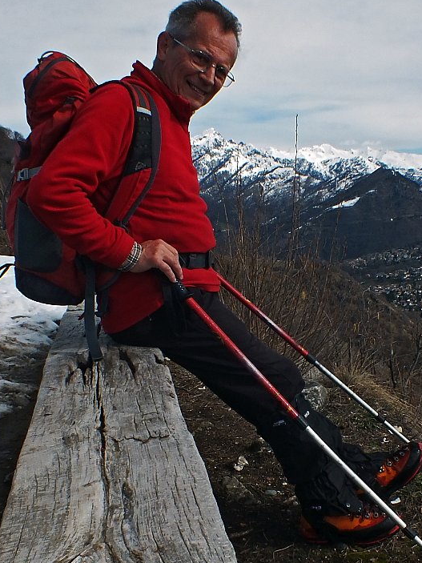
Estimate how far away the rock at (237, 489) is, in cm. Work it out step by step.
Opposite edges: (225, 476), (254, 503)
Real span ≈ 25.9 cm
Span in pixels = √((254 - 225)² + (503 - 476)²) = 40 px
Focal length ≈ 560 px
Depth = focal length × real span / span in pixels = 560 × 25.9 / 40 = 362.6 cm
